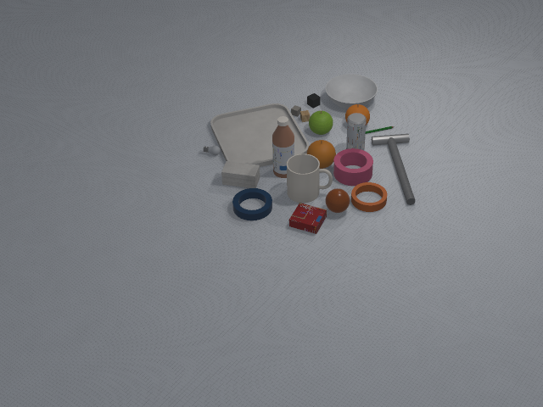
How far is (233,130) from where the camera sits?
8.789 ft

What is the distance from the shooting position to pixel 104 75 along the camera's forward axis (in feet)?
9.63

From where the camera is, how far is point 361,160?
2.52 m

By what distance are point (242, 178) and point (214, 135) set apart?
0.27 m

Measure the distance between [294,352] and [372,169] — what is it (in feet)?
2.20

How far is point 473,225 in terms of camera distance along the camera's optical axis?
2.33 metres

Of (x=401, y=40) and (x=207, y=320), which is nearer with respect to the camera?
(x=207, y=320)

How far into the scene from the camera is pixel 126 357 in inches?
79.81

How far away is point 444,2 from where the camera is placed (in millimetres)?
3253

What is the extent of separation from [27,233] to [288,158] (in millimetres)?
742

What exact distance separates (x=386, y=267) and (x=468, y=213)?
31.5 centimetres

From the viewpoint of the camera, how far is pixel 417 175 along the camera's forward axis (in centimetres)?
249.8

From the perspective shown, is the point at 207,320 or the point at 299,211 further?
the point at 299,211

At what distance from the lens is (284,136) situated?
7.921ft

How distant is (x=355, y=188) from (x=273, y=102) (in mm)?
518

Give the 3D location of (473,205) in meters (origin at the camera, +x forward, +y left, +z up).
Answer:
(2.393, -0.553, -0.006)

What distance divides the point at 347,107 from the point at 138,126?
25.65 inches

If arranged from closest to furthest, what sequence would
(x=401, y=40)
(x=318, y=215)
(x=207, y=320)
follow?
(x=207, y=320)
(x=318, y=215)
(x=401, y=40)

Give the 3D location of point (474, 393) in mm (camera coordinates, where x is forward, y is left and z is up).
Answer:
(1925, -448, -420)

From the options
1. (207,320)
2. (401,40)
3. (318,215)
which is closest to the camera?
(207,320)

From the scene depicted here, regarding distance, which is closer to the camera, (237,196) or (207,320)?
(207,320)

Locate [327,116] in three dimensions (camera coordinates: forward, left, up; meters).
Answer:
(2.617, -0.169, 0.261)

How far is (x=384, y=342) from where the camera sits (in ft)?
6.69
